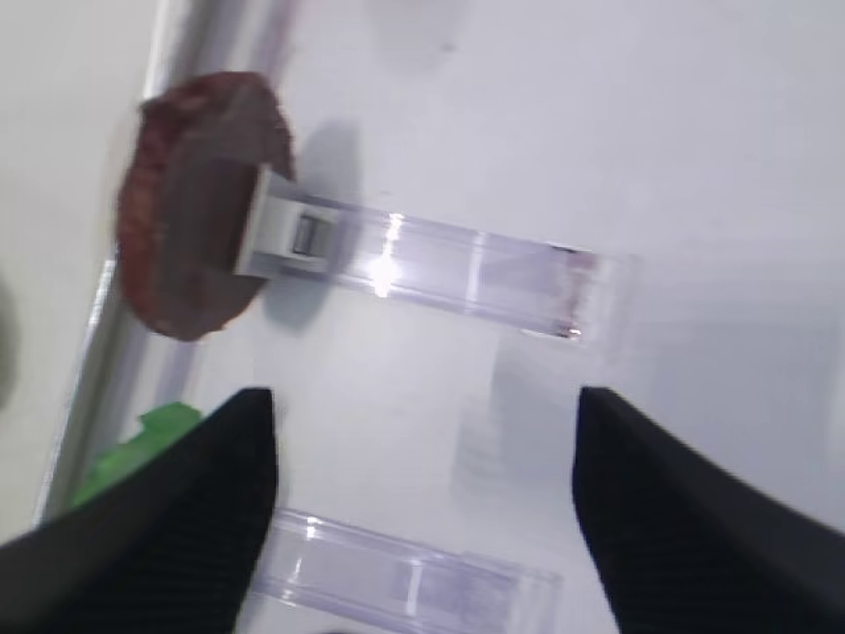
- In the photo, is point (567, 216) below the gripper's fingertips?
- no
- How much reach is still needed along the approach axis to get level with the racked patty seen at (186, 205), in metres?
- 0.083 metres
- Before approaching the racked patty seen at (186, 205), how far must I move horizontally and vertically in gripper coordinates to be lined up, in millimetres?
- 70 millimetres left and 23 millimetres up
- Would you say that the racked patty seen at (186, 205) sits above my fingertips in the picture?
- yes
